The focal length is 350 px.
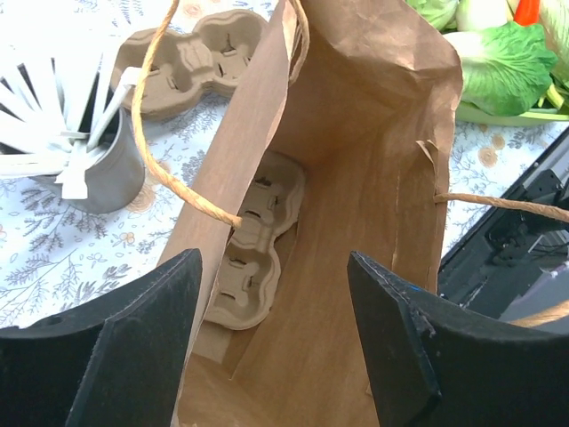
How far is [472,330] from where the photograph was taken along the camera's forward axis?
0.225 ft

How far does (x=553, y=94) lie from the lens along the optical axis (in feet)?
1.78

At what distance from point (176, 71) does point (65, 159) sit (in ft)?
0.66

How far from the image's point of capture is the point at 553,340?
41 millimetres

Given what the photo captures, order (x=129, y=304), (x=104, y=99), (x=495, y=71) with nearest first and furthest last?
(x=129, y=304)
(x=104, y=99)
(x=495, y=71)

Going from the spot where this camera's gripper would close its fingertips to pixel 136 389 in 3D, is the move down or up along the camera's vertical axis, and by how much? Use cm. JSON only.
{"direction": "down", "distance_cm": 2.4}

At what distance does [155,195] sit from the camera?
444 millimetres

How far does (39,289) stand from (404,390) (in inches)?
17.04

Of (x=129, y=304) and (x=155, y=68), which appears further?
(x=155, y=68)

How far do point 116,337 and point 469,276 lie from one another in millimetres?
581

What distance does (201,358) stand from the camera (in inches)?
16.31

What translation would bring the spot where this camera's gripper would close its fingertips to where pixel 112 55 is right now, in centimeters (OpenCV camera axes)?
(-12.7, -14.3, 11.9)

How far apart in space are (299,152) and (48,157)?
25.7cm

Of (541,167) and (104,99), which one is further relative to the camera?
(541,167)

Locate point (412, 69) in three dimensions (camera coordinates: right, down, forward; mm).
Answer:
(91, -98, 231)

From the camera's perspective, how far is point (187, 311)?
13.0cm

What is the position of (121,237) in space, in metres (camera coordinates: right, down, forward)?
(-0.191, 0.025, 0.425)

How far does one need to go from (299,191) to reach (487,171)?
1.170 feet

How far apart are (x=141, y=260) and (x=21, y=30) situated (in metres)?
0.33

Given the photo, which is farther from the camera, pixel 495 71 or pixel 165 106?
pixel 495 71

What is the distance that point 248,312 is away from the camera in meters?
0.43

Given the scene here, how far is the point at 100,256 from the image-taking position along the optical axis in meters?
0.41

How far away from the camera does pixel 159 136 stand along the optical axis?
1.506 feet

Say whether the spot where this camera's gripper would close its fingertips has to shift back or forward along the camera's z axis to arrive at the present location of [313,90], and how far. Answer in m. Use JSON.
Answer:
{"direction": "forward", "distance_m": 0.142}

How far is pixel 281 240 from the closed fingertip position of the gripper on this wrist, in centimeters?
30.9

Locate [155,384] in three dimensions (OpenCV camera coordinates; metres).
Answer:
(-0.034, 0.047, 0.097)

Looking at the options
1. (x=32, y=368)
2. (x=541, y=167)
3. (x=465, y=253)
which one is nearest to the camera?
(x=32, y=368)
